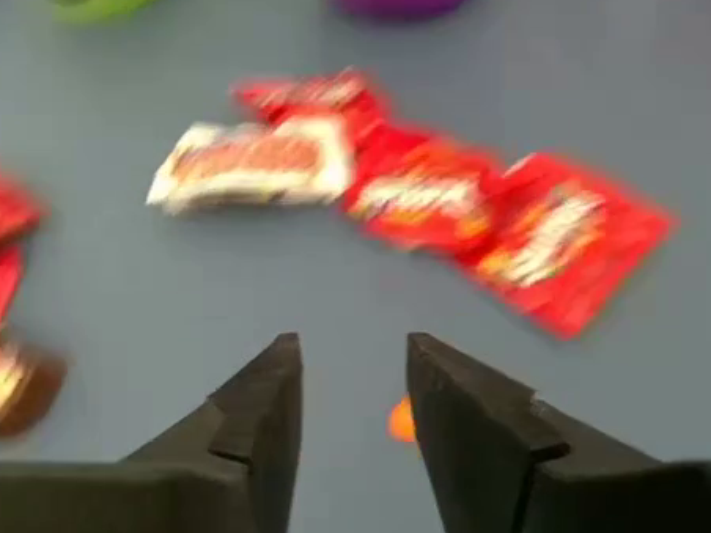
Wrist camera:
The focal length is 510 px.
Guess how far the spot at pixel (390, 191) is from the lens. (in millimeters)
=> 252 mm
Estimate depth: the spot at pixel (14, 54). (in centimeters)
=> 35.8 cm
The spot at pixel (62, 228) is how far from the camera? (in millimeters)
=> 265 mm
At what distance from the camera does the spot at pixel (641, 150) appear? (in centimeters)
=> 27.4 cm
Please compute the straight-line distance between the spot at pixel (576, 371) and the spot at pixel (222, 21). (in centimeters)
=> 32.3 cm
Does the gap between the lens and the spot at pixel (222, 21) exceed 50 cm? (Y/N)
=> N
